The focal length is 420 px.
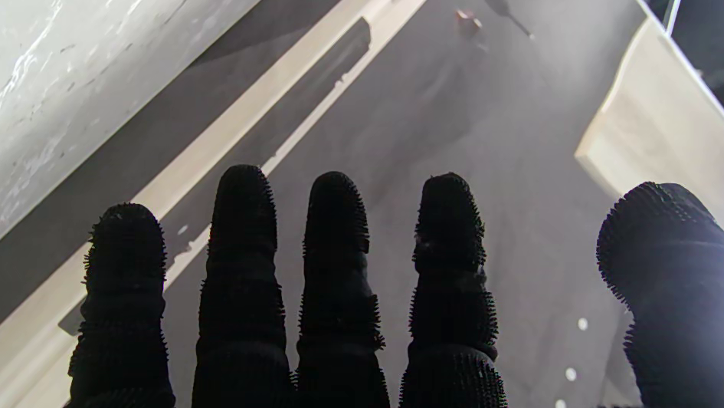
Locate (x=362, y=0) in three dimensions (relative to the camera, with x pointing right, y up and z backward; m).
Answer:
(0.001, 0.345, -0.692)

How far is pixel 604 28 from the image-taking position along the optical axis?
0.948 metres

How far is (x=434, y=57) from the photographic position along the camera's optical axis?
73.5cm

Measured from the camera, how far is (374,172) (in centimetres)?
64.7

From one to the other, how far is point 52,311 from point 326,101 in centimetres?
43.3

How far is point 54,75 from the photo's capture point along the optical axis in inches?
11.34

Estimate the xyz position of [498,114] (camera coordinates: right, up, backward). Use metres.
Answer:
(0.248, 0.165, -0.775)

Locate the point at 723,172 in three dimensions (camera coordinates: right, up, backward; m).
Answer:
(0.887, 0.079, -1.070)

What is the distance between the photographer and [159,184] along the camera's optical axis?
0.499m

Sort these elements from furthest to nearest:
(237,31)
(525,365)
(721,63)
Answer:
(721,63)
(525,365)
(237,31)

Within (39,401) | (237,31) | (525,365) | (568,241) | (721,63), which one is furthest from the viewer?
(721,63)

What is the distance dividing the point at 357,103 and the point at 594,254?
0.533 meters

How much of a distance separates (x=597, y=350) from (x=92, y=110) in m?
0.850

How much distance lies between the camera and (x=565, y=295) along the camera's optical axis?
766 millimetres

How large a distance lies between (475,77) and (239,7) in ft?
1.430

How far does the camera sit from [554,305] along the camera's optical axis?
0.750 metres

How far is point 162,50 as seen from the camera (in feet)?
1.392

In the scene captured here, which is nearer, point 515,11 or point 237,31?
point 237,31

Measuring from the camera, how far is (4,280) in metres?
0.402

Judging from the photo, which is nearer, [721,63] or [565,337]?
[565,337]

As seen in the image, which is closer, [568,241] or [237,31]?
[237,31]

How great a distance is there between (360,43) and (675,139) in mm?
804

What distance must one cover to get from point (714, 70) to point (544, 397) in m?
3.625
